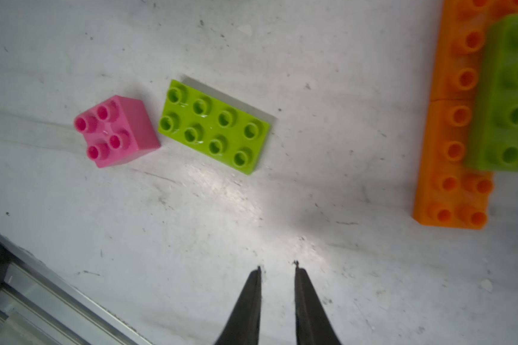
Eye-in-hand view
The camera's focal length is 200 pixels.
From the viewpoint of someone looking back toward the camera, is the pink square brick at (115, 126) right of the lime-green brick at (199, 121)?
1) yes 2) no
1
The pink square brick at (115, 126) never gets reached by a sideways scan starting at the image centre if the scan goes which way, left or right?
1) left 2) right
2
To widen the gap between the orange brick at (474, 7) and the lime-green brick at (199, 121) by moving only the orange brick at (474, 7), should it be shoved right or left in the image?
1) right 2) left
1
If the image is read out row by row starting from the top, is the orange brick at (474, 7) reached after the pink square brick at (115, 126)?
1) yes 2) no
2
